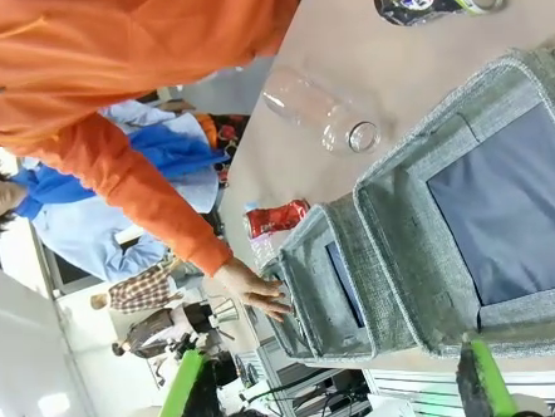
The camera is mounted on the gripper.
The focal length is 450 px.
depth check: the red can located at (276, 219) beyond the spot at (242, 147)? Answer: no
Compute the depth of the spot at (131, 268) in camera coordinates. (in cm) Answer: 146.7 cm
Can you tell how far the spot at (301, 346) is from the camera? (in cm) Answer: 108.2 cm
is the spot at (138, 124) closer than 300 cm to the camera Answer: yes
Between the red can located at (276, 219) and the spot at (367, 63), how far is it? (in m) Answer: 0.382 m
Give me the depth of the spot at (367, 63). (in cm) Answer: 55.9 cm
